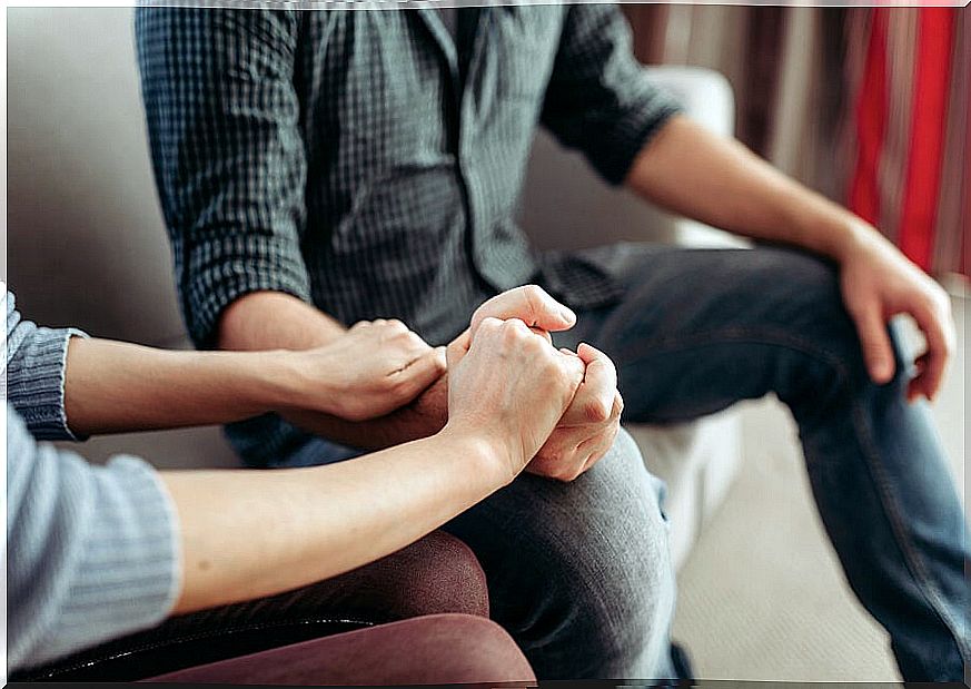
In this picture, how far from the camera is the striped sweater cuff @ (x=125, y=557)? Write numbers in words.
three feet
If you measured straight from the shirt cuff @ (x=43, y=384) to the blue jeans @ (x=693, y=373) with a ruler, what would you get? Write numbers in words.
two feet
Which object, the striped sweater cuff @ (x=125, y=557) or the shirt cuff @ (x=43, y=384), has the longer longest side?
the striped sweater cuff
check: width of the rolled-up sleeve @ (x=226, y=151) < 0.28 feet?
nope
